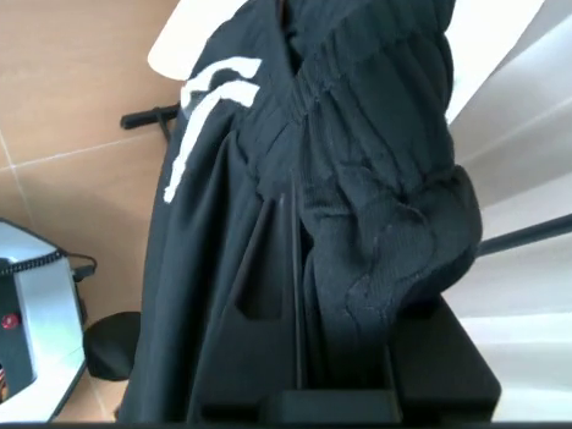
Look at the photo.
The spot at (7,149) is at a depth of 1134 mm.
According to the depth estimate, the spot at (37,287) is 830 mm from the camera.
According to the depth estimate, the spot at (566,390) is 768 mm from the camera.
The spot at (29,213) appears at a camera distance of 1114 mm.
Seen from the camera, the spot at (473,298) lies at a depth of 905 mm.
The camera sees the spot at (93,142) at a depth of 1254 mm.
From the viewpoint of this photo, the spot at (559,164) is 624 mm away.
